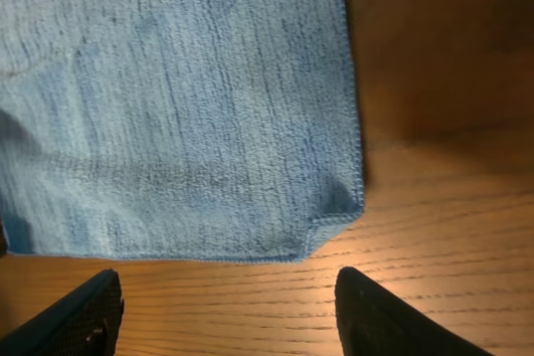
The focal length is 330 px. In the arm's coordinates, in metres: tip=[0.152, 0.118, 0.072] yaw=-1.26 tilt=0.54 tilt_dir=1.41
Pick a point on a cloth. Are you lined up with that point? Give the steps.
Cloth: pixel (163, 101)
Going straight down, the gripper lands at: (302, 215)
Gap right in the image ~ -0.087 m
Gap up in the image ~ 0.058 m
Image right, in the arm's axes = (cos(yaw), sin(yaw)) = (cos(-1.26), sin(-1.26)) = (0.306, -0.952)
Image up, in the arm's axes = (-sin(yaw), cos(yaw)) = (0.952, 0.306)
Move = gap right * image right + gap up * image up = -0.087 * (0.306, -0.952) + 0.058 * (0.952, 0.306) = (0.029, 0.101) m
Target = tip + move = (0.152, 0.118) + (0.029, 0.101) = (0.181, 0.219) m
Distance to move = sqrt(0.029**2 + 0.101**2) = 0.105 m
Lined up (within 0.02 m)? 0.105 >= 0.02, so no
